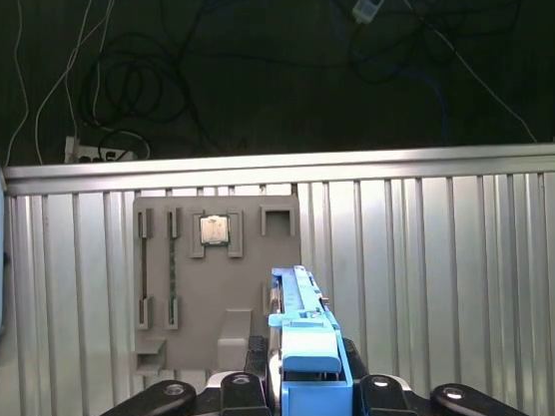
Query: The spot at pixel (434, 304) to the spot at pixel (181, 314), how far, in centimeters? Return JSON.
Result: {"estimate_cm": 32}
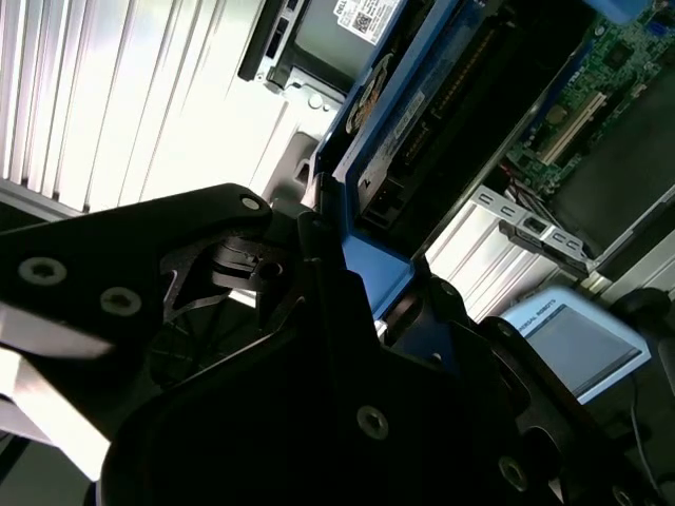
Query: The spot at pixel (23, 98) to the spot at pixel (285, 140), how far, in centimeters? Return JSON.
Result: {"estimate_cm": 31}
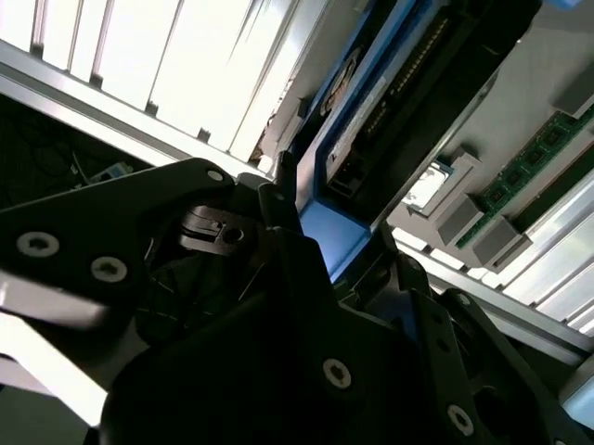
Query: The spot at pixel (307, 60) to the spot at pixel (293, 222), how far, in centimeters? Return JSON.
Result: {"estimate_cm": 16}
